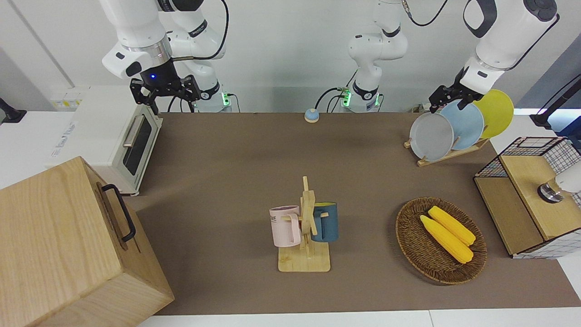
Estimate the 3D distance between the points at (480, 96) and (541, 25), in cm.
27.2
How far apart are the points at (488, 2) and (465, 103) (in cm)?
29.6
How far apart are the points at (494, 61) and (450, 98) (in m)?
0.157
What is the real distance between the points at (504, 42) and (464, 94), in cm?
20.1
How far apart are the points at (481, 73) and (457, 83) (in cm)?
8.7
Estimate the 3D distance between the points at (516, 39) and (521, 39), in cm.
0.9
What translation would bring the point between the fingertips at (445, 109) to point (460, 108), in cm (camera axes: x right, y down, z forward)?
4.4, -0.2, -0.4
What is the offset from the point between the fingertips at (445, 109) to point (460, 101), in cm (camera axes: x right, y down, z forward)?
4.2, -2.0, -1.1
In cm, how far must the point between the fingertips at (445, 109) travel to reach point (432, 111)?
5.0
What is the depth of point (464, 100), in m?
0.826
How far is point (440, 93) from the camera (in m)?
0.759
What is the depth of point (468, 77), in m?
0.651
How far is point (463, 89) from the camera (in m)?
0.723
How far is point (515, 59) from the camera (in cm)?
62.0
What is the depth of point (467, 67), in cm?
67.0
